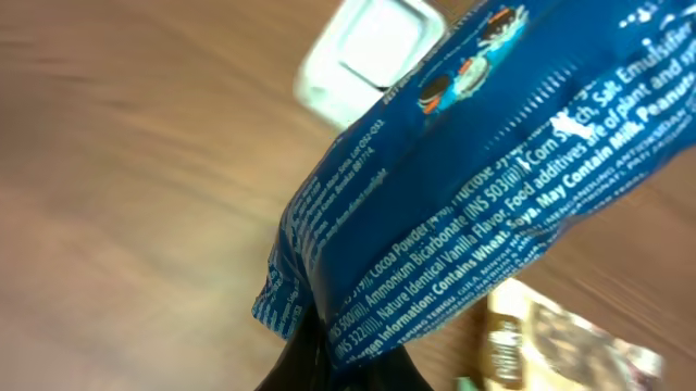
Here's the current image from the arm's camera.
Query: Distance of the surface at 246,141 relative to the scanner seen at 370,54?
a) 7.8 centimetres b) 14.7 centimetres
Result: b)
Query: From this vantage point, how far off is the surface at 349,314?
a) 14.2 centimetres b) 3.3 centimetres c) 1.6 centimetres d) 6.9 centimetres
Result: d)
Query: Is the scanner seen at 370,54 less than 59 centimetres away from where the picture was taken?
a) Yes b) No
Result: a)
